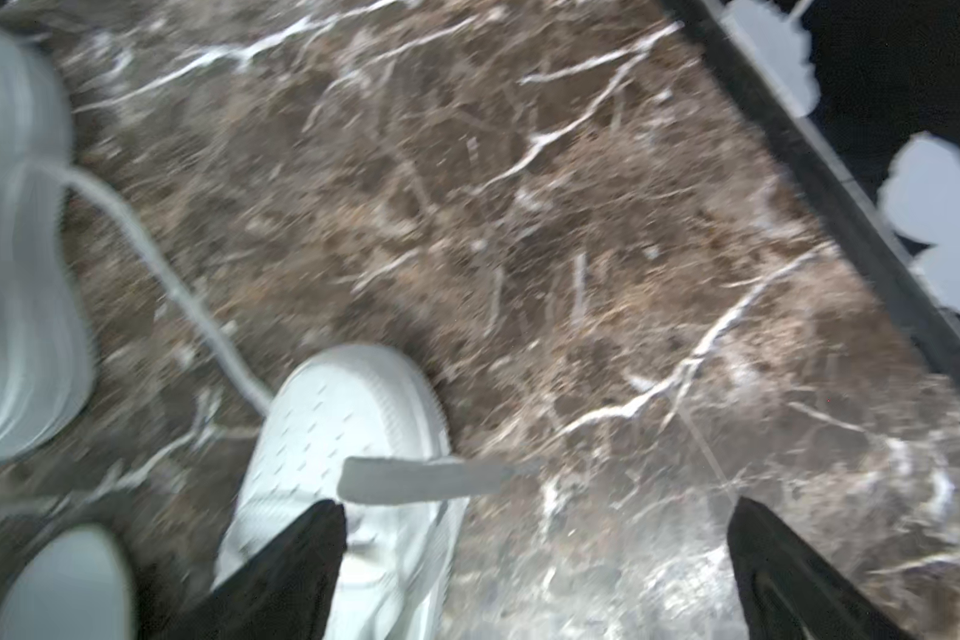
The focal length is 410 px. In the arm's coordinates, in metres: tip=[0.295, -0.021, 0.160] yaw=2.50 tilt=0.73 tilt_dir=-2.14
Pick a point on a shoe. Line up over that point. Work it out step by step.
Shoe: at (72, 595)
Going straight down, the gripper lands at: (551, 449)
Error right in the picture ≈ -0.268 m
Error up in the picture ≈ -0.074 m
Picture right, in the arm's axes = (cos(yaw), sin(yaw)) = (cos(2.50), sin(2.50)) = (-0.801, 0.598)
Picture up, in the arm's axes = (-sin(yaw), cos(yaw)) = (-0.598, -0.801)
Move = error right * picture right + error up * picture up = -0.268 * (-0.801, 0.598) + (-0.074) * (-0.598, -0.801) = (0.259, -0.101) m
Target = tip + move = (0.295, -0.021) + (0.259, -0.101) = (0.554, -0.122) m
Distance to move = sqrt(0.259^2 + (-0.101)^2) = 0.278 m
Already lined up (within 0.02 m)? 0.278 >= 0.02, so no
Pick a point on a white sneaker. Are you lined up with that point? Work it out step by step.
White sneaker: at (355, 405)
Going straight down, the gripper lands at: (551, 449)
Error right in the picture ≈ -0.092 m
Error up in the picture ≈ 0.023 m
Picture right, in the arm's axes = (cos(yaw), sin(yaw)) = (cos(2.50), sin(2.50)) = (-0.801, 0.598)
Picture up, in the arm's axes = (-sin(yaw), cos(yaw)) = (-0.598, -0.801)
Move = error right * picture right + error up * picture up = -0.092 * (-0.801, 0.598) + 0.023 * (-0.598, -0.801) = (0.060, -0.073) m
Target = tip + move = (0.295, -0.021) + (0.060, -0.073) = (0.355, -0.094) m
Distance to move = sqrt(0.060^2 + (-0.073)^2) = 0.094 m
Lined up (within 0.02 m)? 0.094 >= 0.02, so no
